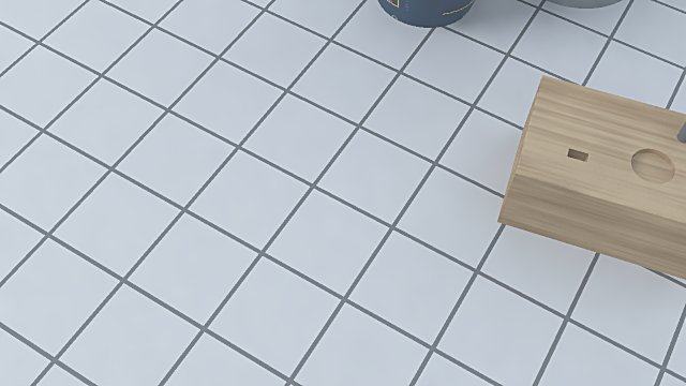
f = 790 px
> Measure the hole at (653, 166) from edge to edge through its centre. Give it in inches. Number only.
0.8
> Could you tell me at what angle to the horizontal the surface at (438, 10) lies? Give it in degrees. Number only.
78
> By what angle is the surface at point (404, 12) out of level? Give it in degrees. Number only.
77
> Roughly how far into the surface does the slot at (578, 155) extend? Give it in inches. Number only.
0.2
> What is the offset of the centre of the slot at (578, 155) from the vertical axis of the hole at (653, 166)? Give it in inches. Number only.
1.3
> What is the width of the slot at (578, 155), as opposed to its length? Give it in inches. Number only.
0.2
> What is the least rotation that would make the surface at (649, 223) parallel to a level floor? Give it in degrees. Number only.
90
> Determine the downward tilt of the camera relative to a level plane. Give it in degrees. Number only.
56
